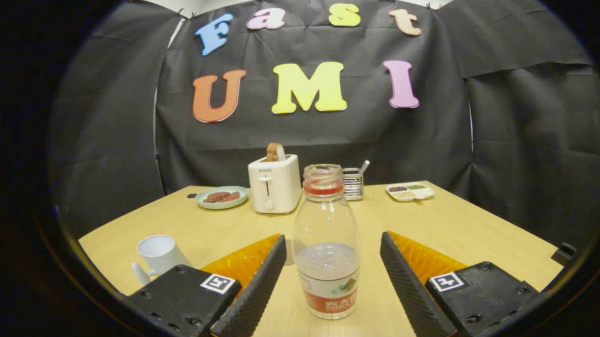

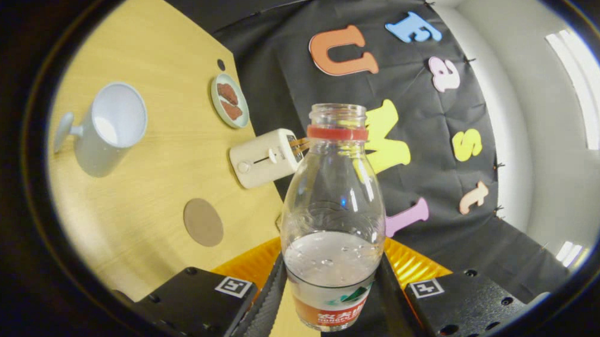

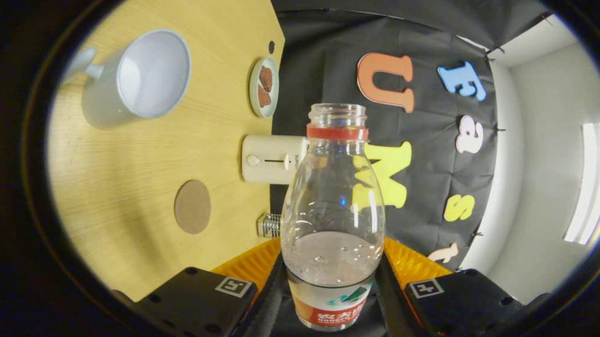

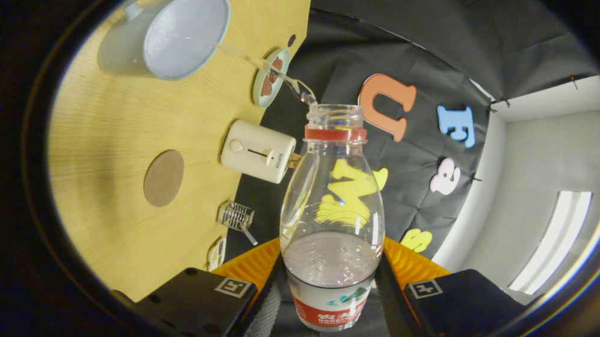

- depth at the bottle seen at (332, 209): 0.09 m.
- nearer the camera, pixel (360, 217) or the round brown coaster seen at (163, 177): Pixel (360, 217).
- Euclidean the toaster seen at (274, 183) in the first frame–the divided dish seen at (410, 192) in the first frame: 0.43 m.
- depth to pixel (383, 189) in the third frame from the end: 0.86 m.
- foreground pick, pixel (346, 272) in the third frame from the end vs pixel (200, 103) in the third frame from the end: Pixel (346, 272) in the third frame from the end.
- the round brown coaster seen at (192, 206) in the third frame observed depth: 0.28 m.
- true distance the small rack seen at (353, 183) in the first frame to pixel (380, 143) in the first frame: 0.35 m.
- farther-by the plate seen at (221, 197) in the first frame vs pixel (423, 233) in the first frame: 0.35 m.
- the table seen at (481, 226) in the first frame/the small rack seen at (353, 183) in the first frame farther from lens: The small rack.
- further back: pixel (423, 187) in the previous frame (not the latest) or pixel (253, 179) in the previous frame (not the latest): Pixel (423, 187) in the previous frame (not the latest).
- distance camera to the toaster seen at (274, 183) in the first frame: 0.52 m.
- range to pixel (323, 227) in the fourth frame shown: 0.09 m.
